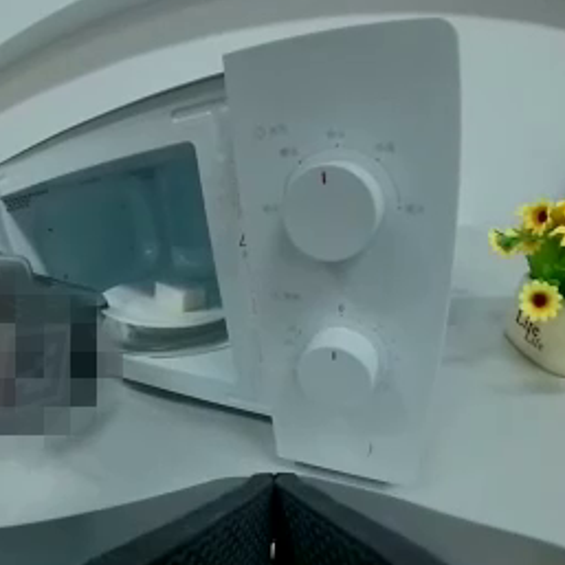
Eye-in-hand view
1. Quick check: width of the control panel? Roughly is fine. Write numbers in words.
four inches
